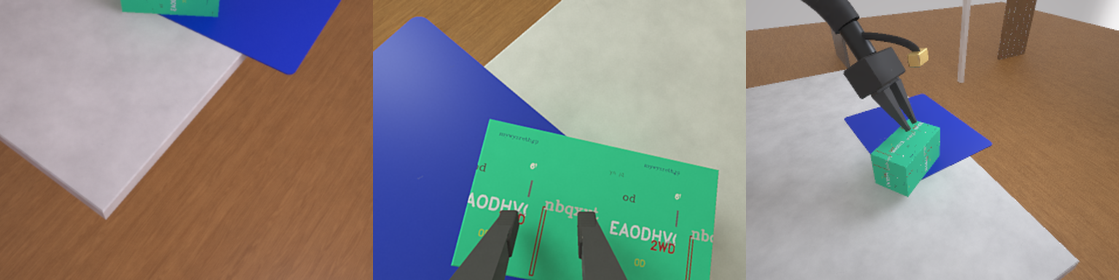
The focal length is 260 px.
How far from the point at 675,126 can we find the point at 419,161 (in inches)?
9.69

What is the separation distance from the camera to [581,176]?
0.153 metres

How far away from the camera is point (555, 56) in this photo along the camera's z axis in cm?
25.9

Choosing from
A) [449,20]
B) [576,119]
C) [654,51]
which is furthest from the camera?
[449,20]

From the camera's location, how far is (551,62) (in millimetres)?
258

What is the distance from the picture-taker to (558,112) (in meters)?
0.250

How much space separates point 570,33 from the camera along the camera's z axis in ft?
0.871

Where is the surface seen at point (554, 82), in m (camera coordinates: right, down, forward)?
(-0.005, -0.057, 0.254)

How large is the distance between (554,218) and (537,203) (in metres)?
0.013

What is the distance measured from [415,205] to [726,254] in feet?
0.949

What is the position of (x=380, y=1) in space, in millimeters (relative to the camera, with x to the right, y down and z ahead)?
(-660, -510, 942)

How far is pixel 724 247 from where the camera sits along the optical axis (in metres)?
0.245

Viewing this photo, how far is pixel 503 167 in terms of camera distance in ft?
0.488

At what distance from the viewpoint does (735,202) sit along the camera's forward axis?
0.254 m

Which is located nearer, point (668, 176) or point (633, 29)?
point (668, 176)

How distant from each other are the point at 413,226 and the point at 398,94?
0.388 ft

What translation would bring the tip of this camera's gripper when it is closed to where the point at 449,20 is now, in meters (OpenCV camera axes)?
(-0.406, -0.488, 0.827)

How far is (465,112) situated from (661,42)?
217 millimetres

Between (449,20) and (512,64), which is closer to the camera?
(512,64)

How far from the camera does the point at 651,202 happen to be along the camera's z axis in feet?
0.509

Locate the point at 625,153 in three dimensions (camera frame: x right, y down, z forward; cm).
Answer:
(4.1, 0.8, 15.9)

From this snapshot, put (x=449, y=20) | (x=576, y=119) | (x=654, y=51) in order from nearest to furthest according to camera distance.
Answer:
(x=576, y=119), (x=654, y=51), (x=449, y=20)

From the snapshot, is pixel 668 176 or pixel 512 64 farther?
pixel 512 64

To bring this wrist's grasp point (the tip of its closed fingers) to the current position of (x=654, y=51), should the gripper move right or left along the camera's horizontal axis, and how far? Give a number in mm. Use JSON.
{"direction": "right", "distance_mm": 108}

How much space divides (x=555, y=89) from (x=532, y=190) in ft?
0.434

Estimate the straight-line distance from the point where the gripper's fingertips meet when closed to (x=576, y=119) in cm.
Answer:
13.5
